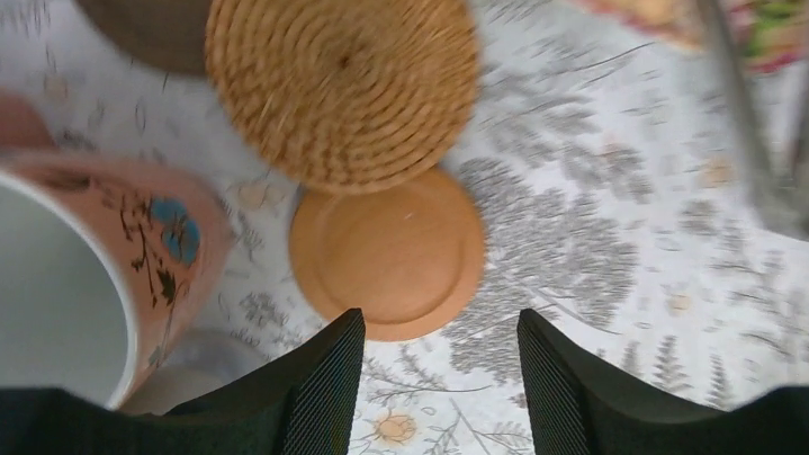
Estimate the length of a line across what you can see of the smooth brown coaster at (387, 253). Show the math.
Actual span: about 9.0 cm
Opposite edges: (295, 277), (484, 242)
Span in pixels = sqrt((484 - 295)^2 + (277 - 242)^2) = 192 px
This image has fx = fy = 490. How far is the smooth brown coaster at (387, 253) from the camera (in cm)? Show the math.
Depth = focal length * actual span / span in pixels = 490 * 9.0 / 192 = 23.0 cm
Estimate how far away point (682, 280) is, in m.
0.242
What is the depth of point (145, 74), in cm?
20.2
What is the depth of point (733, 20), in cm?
18.9
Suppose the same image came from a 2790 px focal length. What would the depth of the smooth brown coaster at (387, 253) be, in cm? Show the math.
Depth = focal length * actual span / span in pixels = 2790 * 9.0 / 192 = 130.8 cm
